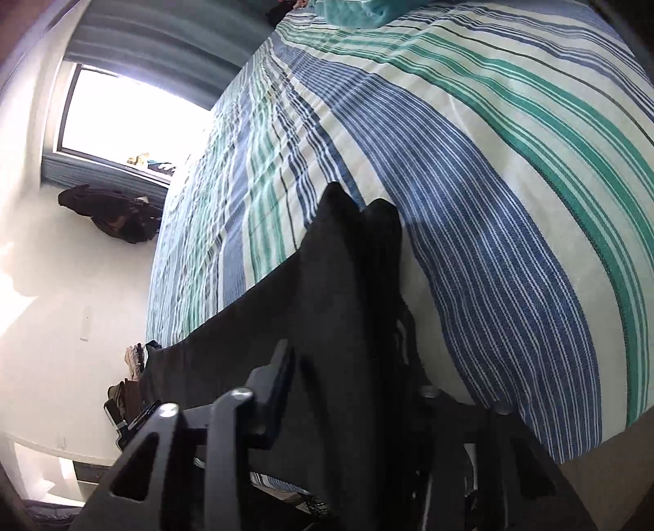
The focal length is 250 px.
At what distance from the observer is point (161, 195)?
2.38 m

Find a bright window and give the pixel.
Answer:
(123, 119)

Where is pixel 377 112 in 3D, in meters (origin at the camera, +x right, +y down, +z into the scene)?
(0.033, -0.119, 0.147)

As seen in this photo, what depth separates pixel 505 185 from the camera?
78 mm

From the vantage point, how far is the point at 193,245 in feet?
1.52

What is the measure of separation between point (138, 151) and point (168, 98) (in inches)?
34.15

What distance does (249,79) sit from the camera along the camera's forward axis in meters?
0.71

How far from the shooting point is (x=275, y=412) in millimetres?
68

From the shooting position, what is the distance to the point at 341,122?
17.9 centimetres

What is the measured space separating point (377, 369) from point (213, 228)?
38.4 centimetres

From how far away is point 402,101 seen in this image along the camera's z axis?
132mm

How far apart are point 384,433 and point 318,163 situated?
186 mm

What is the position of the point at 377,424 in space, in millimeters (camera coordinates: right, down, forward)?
(15, 47, 73)

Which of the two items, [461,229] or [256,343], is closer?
[461,229]

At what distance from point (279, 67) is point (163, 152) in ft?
10.89

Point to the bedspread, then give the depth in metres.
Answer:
(491, 184), 0.084 metres

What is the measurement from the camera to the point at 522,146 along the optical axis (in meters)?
0.07

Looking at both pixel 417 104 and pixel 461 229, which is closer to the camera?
pixel 461 229
